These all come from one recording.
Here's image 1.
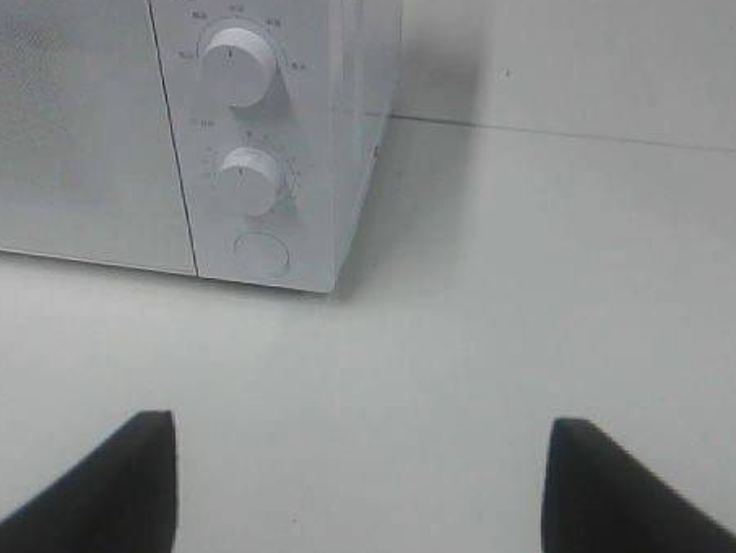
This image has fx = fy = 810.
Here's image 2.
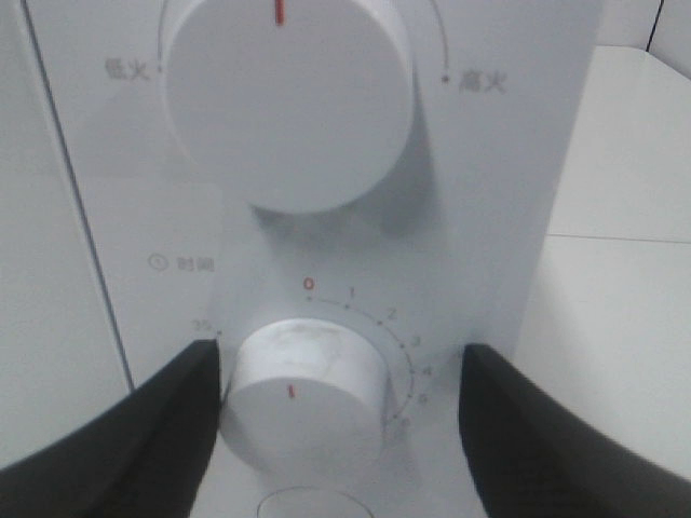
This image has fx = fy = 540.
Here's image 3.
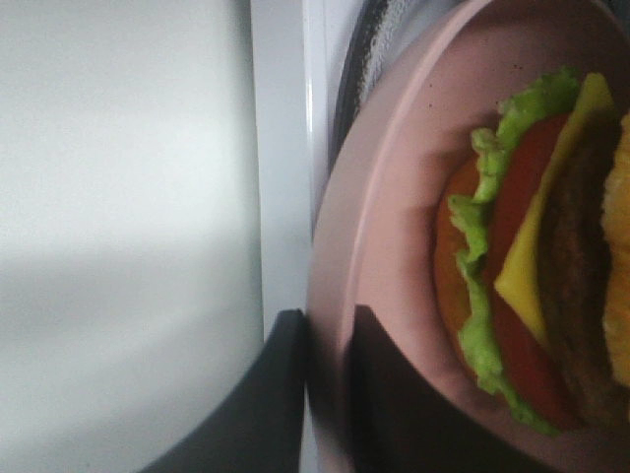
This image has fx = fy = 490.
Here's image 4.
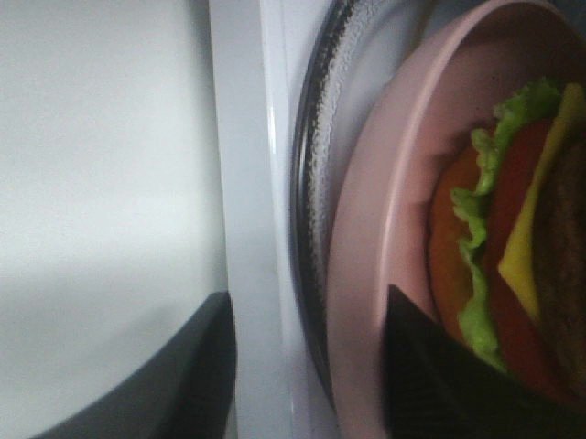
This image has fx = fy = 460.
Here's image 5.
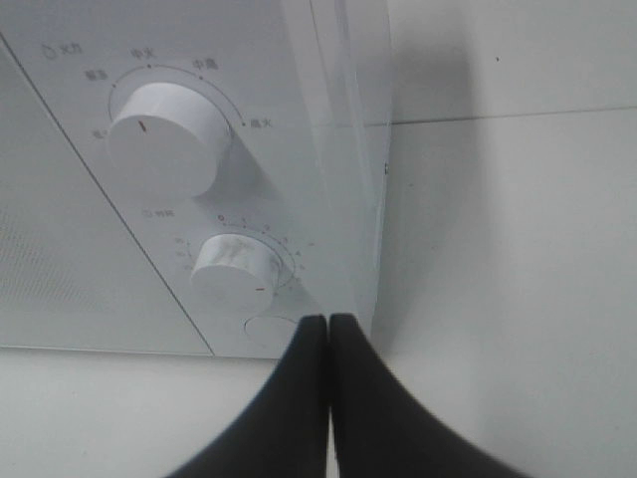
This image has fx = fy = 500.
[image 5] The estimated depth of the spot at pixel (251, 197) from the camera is 18.4 centimeters.
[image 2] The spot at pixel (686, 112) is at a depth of 49.8 centimeters.
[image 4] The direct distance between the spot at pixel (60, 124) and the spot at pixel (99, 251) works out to 4.3 centimeters.
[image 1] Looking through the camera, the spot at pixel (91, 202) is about 32.9 centimeters away.
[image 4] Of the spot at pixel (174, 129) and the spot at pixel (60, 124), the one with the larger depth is the spot at pixel (174, 129).
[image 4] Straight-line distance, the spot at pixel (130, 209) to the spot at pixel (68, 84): 4.6 centimeters.
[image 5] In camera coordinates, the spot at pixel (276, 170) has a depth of 17.4 centimeters.
